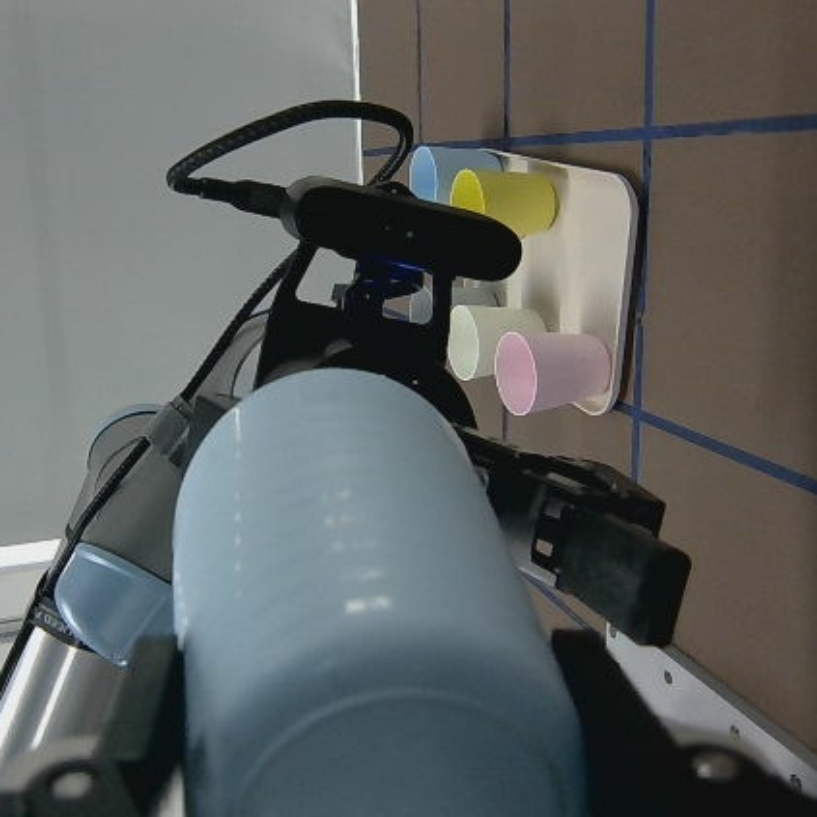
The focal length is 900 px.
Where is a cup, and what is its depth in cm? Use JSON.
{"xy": [547, 371], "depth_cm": 78.9}
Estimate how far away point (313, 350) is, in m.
0.34
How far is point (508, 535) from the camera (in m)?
0.27
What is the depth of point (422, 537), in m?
0.14
